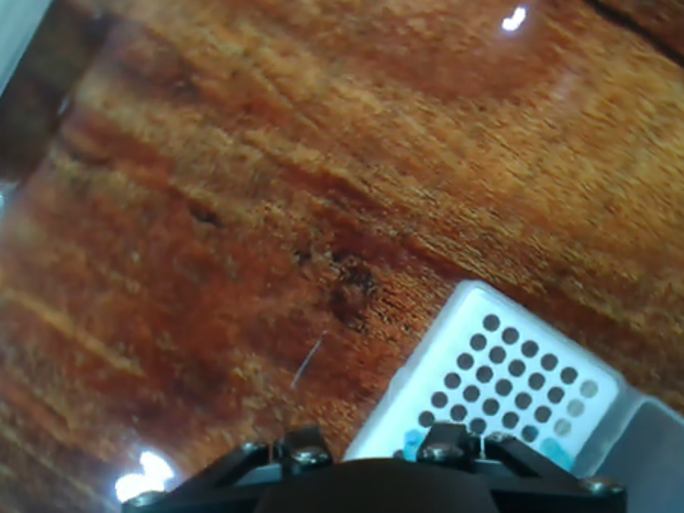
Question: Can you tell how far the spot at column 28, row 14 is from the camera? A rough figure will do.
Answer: 36 centimetres

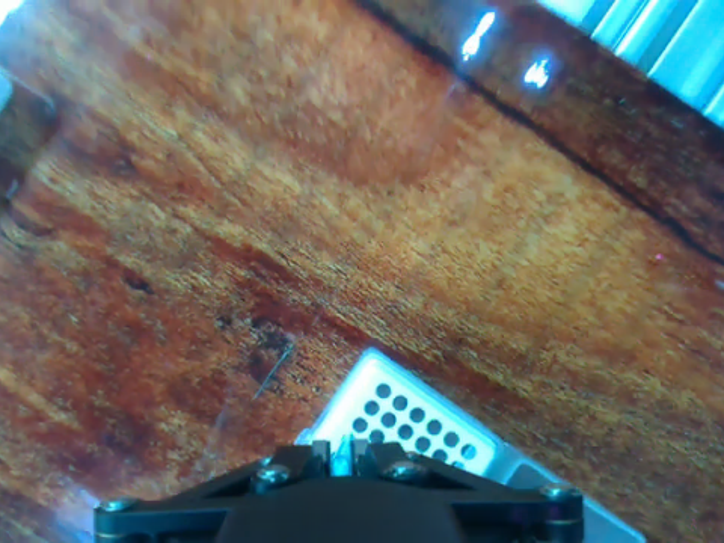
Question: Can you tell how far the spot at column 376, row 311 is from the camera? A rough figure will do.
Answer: 42 centimetres

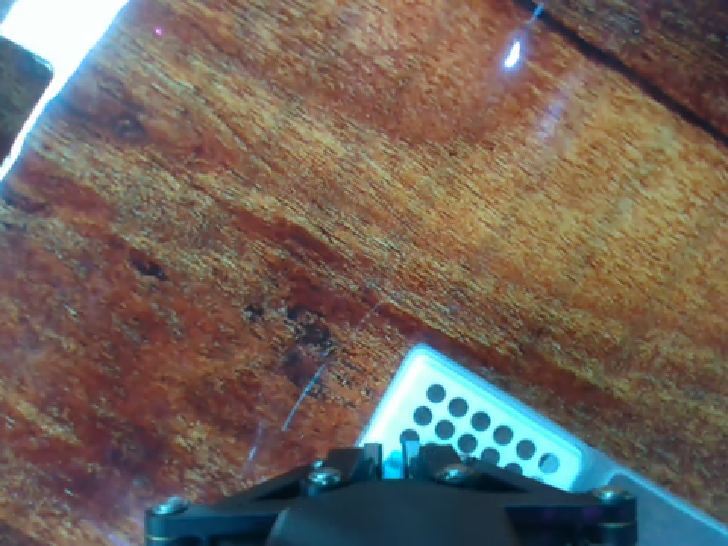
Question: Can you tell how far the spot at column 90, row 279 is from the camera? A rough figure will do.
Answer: 35 centimetres

